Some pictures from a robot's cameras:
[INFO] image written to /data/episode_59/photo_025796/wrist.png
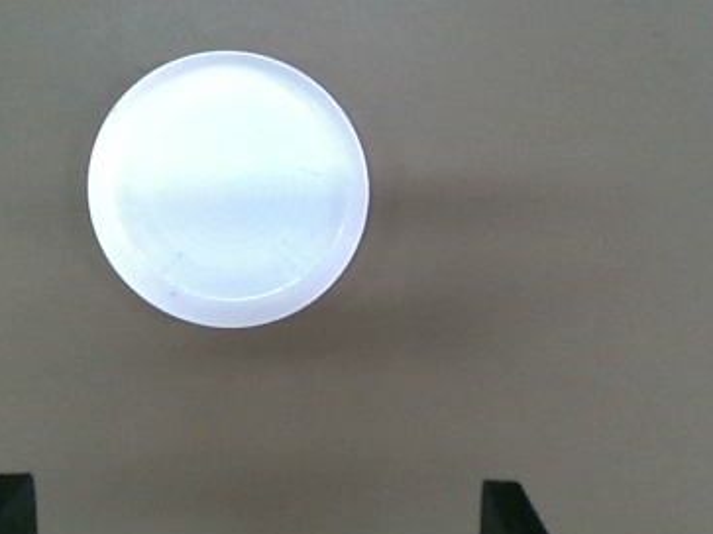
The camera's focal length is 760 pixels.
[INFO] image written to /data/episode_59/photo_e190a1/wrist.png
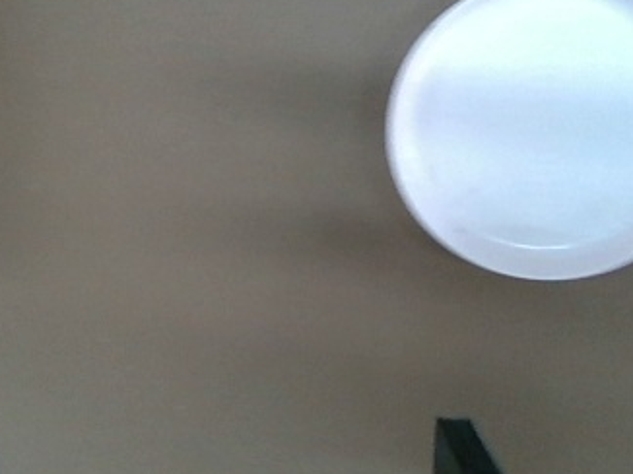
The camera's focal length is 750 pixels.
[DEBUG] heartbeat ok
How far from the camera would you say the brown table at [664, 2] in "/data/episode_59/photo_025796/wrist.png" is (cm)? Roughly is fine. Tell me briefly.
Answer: The brown table at [664, 2] in "/data/episode_59/photo_025796/wrist.png" has a depth from the camera of 51 centimeters.
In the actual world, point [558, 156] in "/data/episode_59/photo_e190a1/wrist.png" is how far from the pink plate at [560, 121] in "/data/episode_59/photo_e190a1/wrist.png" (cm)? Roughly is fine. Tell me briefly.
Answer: The 3D distance between point [558, 156] in "/data/episode_59/photo_e190a1/wrist.png" and the pink plate at [560, 121] in "/data/episode_59/photo_e190a1/wrist.png" comes to 2 centimeters.
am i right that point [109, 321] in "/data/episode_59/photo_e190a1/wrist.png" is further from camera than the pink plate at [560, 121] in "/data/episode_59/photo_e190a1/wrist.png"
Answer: Yes.
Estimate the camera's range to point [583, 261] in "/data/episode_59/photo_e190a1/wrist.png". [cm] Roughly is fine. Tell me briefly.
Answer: From the lens, point [583, 261] in "/data/episode_59/photo_e190a1/wrist.png" is about 47 centimeters away.
